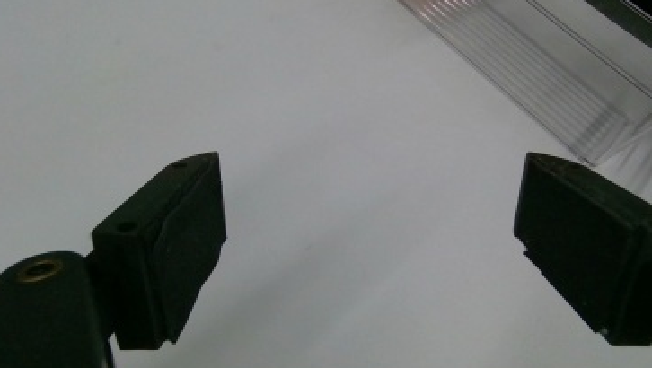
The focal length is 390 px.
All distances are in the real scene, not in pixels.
1. Distance between point (394, 255) and point (326, 72) please
A rough figure will do. Answer in a sentence.
It's about 147 mm.
2. At what distance from the camera does the tray at (593, 76) appear? A rough figure will do. Answer in a sentence.
That's 366 mm.
3. Estimate depth: point (123, 83). A rough figure will do. Answer in a sentence.
I'd say 250 mm.
